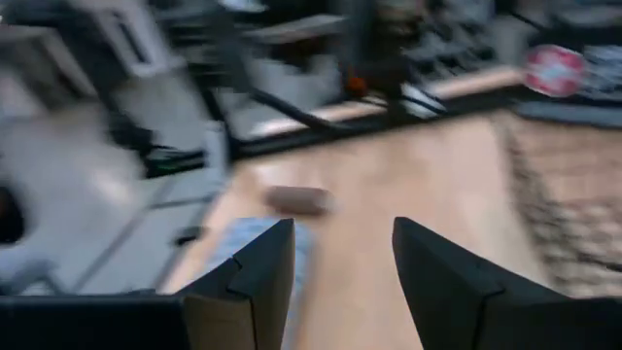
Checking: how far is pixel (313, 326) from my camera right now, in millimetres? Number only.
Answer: 330
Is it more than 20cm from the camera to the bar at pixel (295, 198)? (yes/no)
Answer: yes
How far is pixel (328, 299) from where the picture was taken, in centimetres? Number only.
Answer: 35
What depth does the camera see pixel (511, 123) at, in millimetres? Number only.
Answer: 501
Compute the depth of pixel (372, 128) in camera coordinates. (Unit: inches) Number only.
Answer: 24
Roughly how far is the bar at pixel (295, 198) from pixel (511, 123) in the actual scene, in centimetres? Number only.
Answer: 37
